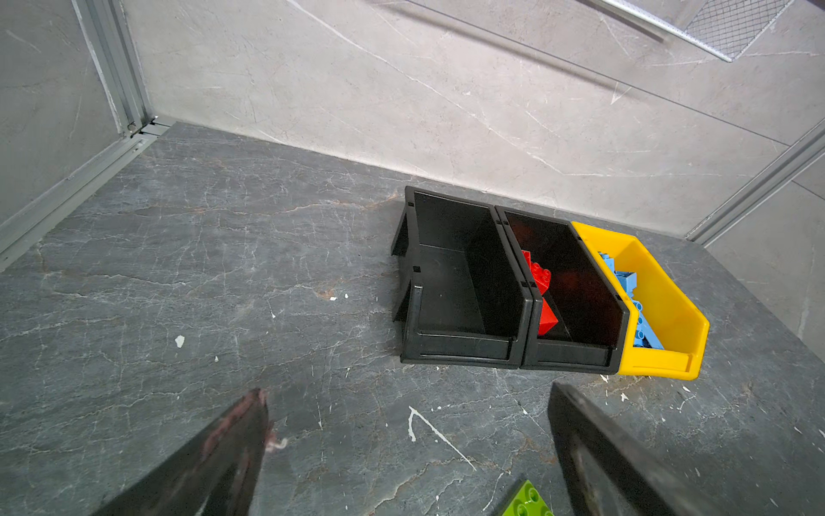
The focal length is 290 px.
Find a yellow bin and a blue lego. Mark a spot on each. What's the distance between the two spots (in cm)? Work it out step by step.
Yellow bin: pixel (677, 321), depth ≈ 36.0 cm
Blue lego: pixel (646, 339), depth ≈ 35.6 cm
Difference across the image ≈ 4.7 cm
Depth difference = 36.0 − 35.6 = 0.4 cm
Distance = √(difference across the image² + depth difference²) = √(4.7² + 0.4²) = 4.7 cm
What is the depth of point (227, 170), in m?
0.40
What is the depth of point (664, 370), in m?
0.33
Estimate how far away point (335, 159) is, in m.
0.49
